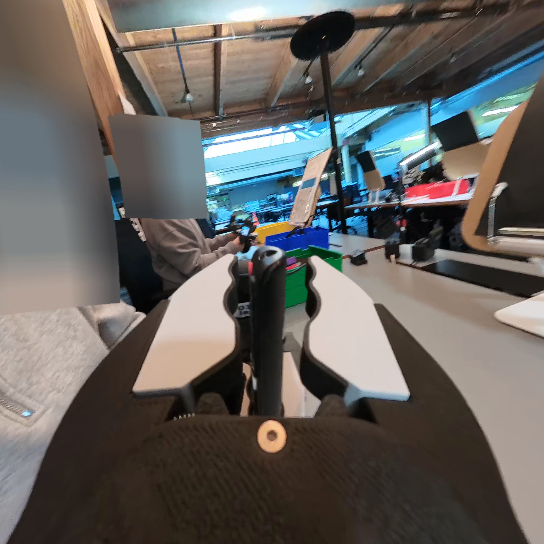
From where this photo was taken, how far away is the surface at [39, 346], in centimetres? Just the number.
24.3
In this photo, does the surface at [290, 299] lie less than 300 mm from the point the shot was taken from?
Nope
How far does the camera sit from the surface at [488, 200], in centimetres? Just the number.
38.7
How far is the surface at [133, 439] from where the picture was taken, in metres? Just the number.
0.053
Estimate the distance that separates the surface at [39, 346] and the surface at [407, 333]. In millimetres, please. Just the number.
329
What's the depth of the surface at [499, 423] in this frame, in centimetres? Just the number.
25.0
